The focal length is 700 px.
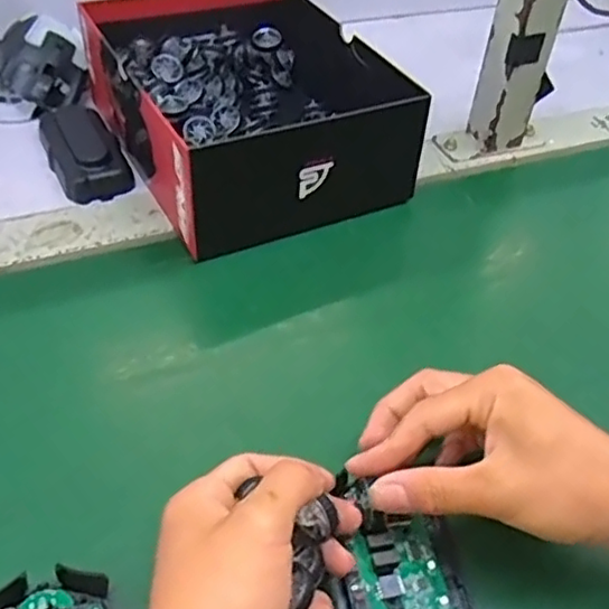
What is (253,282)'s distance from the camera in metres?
0.583

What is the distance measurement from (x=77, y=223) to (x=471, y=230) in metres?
0.362

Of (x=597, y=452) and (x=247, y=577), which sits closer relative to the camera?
(x=247, y=577)

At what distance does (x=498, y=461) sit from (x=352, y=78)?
1.185 feet

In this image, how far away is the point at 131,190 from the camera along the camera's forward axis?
54.3 cm

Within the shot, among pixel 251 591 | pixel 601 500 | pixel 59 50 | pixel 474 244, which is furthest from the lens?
pixel 474 244

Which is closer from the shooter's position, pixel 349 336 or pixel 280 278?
pixel 280 278

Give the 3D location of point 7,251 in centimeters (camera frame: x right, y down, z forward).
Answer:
(-20.0, -3.6, 48.3)

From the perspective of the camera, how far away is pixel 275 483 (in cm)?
28.1

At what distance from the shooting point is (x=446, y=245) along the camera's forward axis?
67.1cm

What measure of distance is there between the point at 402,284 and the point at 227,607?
0.472 meters

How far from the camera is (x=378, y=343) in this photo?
2.342 ft

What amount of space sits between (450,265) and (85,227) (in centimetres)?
35.3

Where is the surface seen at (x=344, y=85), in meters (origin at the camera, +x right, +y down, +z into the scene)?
(0.033, -0.179, 0.570)

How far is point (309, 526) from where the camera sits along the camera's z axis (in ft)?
1.056

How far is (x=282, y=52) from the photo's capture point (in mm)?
652

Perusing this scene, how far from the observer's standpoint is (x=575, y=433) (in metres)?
0.301

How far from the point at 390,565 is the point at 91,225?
0.317 metres

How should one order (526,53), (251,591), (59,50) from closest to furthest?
(251,591) < (526,53) < (59,50)

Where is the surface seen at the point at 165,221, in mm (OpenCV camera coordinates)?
(-101, -61, 516)

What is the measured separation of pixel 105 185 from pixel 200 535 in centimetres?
33.1

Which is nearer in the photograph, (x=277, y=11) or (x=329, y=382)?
(x=277, y=11)

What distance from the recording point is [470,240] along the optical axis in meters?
0.680
